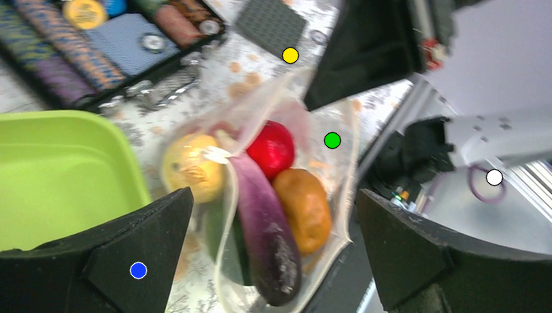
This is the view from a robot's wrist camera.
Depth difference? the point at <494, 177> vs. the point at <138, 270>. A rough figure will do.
0.56 meters
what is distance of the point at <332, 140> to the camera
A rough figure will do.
0.52 meters
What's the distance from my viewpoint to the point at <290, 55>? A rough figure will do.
0.55 meters
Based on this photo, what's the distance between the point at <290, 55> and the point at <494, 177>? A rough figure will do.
0.56 meters
